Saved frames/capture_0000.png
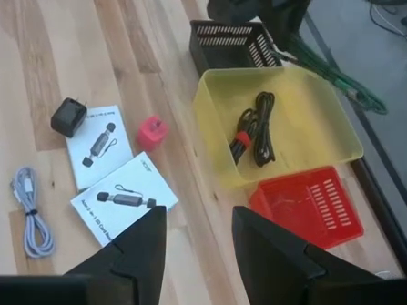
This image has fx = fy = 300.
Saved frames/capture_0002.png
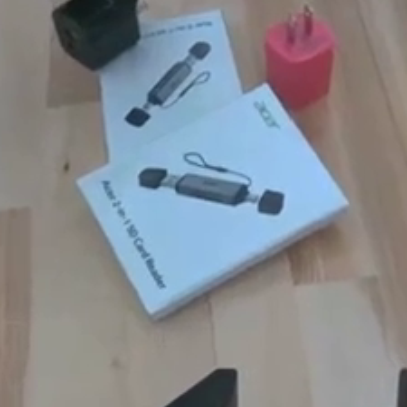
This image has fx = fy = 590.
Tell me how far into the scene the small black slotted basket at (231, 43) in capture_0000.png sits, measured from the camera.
569 mm.
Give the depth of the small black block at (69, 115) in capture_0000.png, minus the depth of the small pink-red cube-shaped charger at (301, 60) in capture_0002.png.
50 mm.
